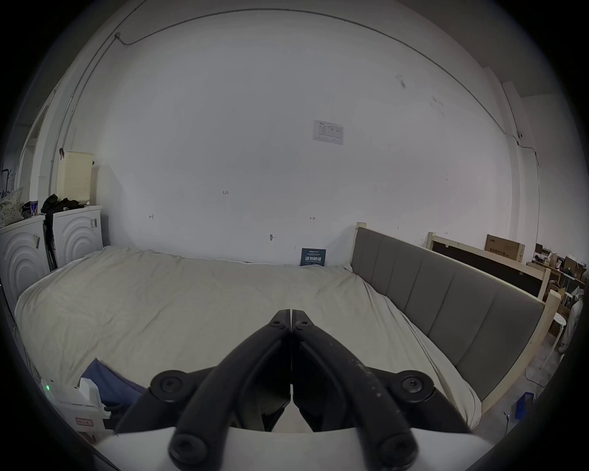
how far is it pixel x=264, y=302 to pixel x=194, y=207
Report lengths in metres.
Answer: 0.862 metres or so.
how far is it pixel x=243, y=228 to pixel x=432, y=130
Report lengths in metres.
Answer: 1.986 metres or so.
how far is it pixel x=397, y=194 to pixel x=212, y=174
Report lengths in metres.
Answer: 1.421 metres or so.
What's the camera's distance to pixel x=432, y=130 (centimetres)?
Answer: 115.3 centimetres.
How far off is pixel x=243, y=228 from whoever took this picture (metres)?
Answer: Maybe 1.164 metres.
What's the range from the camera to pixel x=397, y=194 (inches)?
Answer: Roughly 48.7 inches.
